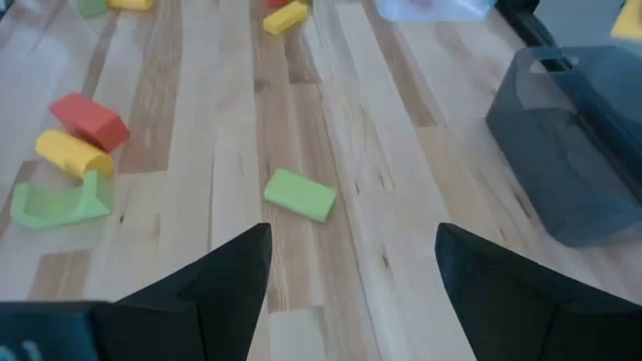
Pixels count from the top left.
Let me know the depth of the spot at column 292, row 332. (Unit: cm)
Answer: roughly 24.3 cm
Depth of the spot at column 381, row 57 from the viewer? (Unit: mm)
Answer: roughly 441 mm
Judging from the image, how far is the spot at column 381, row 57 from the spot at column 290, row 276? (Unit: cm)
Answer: roughly 32.0 cm
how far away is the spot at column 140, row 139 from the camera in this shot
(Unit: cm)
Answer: roughly 33.4 cm
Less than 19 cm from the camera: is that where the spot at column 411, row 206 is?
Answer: no
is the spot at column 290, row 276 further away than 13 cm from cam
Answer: yes
